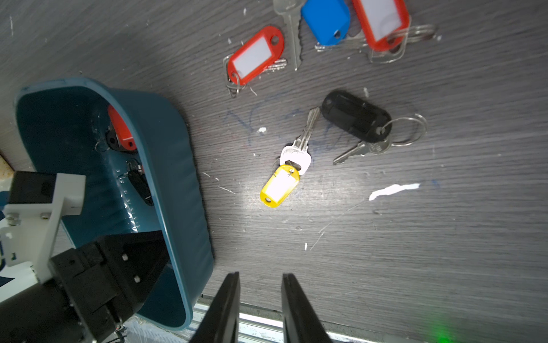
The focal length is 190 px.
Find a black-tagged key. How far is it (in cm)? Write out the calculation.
Location: (356, 116)
Edge pixels: (324, 100), (389, 133)
Span in pixels = sqrt((389 - 324)^2 + (133 - 100)^2) = 73 px
Actual span ≈ 5.0 cm
Depth = focal length * actual span / span in pixels = 190 * 5.0 / 73 = 13.0 cm
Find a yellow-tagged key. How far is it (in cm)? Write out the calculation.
Location: (282, 182)
Edge pixels: (270, 178), (289, 193)
Span in pixels = sqrt((289 - 270)^2 + (193 - 178)^2) = 24 px
Actual span ≈ 2.2 cm
Depth = focal length * actual span / span in pixels = 190 * 2.2 / 24 = 17.4 cm
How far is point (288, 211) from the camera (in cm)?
18.9
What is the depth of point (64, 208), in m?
0.17
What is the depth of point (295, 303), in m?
0.07
